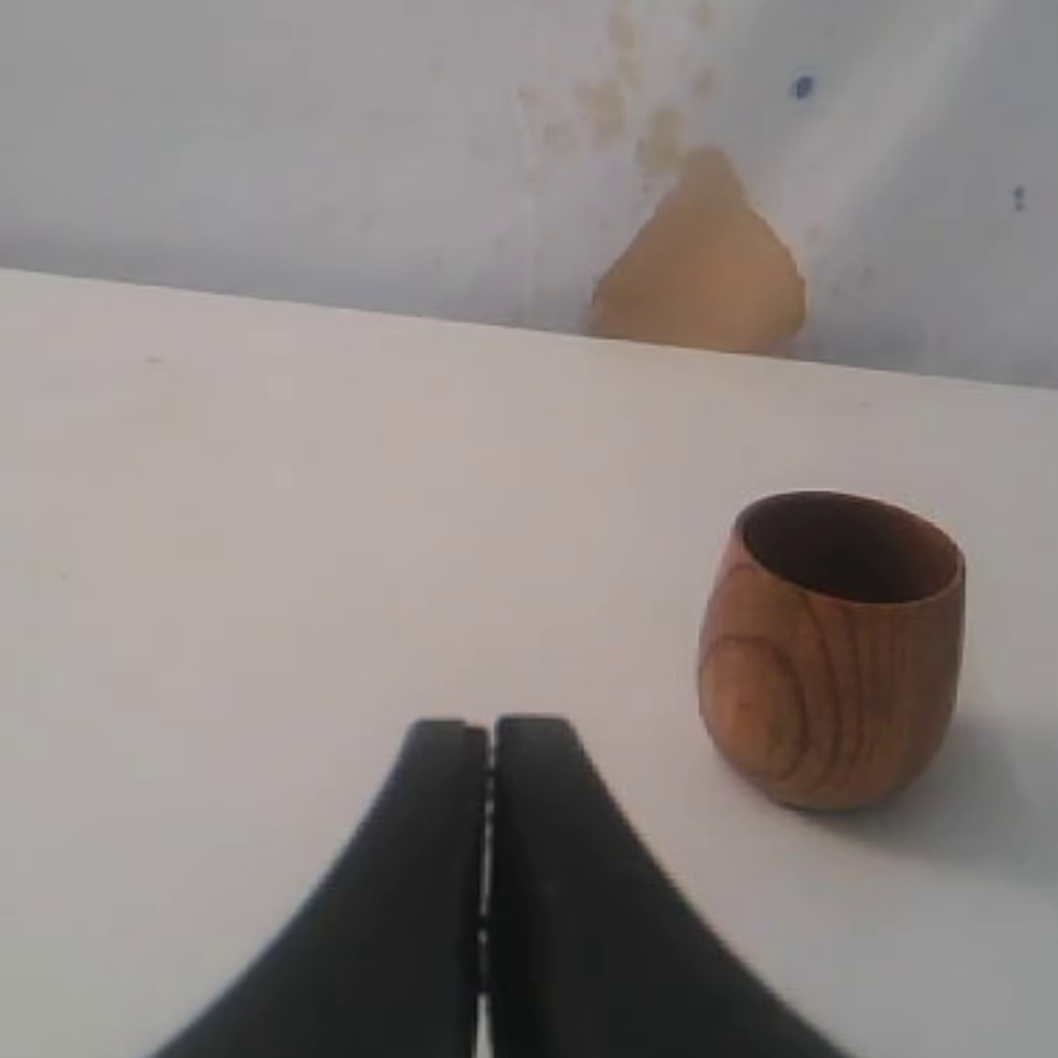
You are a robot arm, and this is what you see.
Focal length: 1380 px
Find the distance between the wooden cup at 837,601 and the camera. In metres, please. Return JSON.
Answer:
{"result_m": 0.371}
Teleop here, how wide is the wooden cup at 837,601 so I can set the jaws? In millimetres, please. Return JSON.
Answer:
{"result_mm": 70}
